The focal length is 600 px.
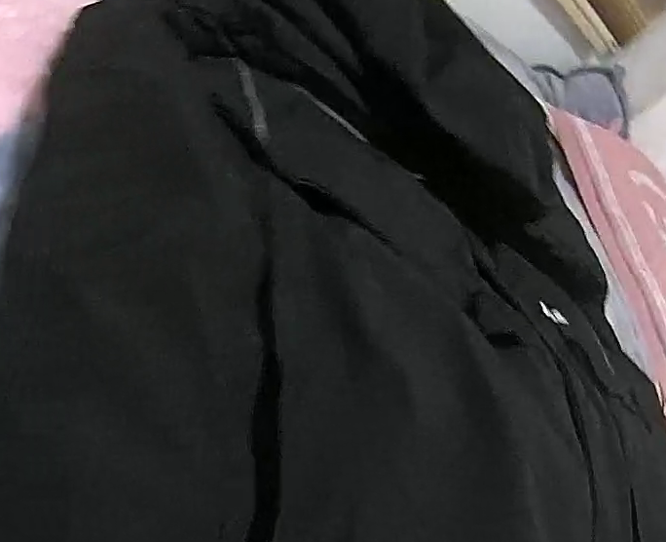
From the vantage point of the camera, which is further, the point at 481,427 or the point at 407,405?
the point at 481,427

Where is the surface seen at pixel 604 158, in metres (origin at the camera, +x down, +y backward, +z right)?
(-0.234, -1.048, 0.521)

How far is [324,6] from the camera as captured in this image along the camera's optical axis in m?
0.314

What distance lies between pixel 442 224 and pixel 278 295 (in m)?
0.197

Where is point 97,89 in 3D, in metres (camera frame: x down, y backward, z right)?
(-0.053, -0.154, -0.061)

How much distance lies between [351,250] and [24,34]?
0.146 metres

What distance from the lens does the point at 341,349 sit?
15.2 centimetres

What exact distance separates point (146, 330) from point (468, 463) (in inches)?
4.04

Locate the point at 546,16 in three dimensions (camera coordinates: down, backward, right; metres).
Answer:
(-0.589, -1.227, 0.516)

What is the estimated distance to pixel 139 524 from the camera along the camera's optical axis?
0.089 meters

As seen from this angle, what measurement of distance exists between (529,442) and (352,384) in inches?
3.32

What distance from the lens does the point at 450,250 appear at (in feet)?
1.023

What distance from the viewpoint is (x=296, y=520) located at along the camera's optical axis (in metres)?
0.113

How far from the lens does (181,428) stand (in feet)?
0.343

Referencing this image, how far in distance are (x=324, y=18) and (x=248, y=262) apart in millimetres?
218

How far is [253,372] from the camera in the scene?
126mm

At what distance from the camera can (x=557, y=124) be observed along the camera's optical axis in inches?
44.03

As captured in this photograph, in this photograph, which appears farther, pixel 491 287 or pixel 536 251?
pixel 536 251

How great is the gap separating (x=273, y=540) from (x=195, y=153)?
0.308ft

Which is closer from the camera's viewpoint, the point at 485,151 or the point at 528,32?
the point at 485,151

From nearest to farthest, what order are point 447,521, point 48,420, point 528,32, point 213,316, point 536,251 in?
1. point 48,420
2. point 213,316
3. point 447,521
4. point 536,251
5. point 528,32

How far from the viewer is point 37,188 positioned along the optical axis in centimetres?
12.7

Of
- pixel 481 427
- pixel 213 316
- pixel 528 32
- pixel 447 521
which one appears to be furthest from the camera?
pixel 528 32
